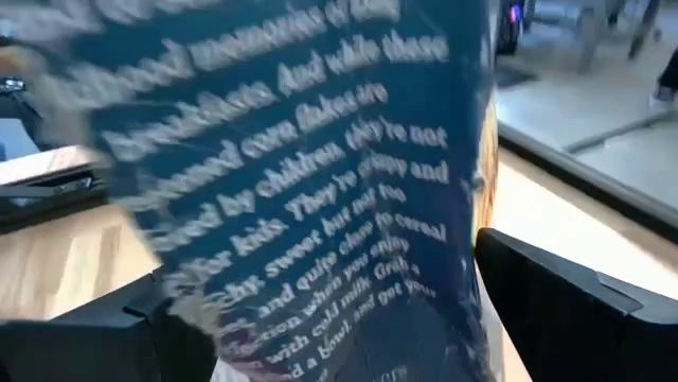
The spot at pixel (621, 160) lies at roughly 172.3cm from the camera.
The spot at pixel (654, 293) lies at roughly 6.8cm from the camera.
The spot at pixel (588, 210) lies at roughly 30.3cm from the camera.
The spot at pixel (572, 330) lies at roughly 7.2cm from the camera.
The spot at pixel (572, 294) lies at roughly 7.2cm from the camera.
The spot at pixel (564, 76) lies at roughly 258.7cm from the camera.
